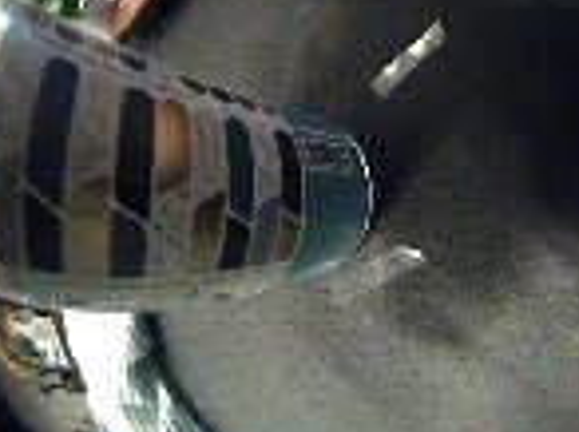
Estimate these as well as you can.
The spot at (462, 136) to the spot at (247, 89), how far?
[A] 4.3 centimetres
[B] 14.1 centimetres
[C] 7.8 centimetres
B
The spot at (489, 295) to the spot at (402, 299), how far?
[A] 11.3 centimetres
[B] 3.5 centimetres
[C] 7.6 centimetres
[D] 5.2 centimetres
B
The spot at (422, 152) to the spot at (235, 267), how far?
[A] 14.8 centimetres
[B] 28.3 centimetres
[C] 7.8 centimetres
C
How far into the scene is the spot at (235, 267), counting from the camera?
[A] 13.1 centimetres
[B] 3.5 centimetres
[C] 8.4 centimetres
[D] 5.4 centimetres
C
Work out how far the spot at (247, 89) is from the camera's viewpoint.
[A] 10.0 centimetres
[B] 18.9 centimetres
B
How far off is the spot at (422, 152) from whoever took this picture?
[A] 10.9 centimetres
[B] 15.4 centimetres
A
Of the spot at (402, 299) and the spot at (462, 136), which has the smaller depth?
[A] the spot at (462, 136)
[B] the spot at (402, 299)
A
